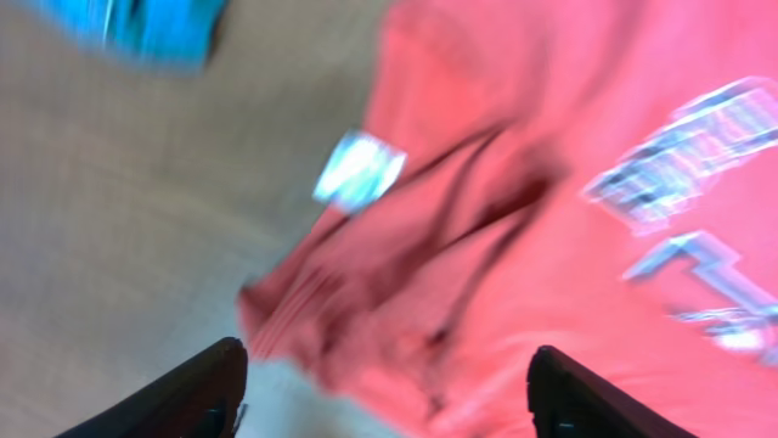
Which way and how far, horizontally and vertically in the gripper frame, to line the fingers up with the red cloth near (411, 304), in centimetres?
Move 1.3 centimetres to the right and 7.1 centimetres down.
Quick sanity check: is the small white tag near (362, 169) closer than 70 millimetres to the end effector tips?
No.
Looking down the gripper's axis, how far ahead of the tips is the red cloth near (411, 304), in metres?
Around 0.111 metres forward.
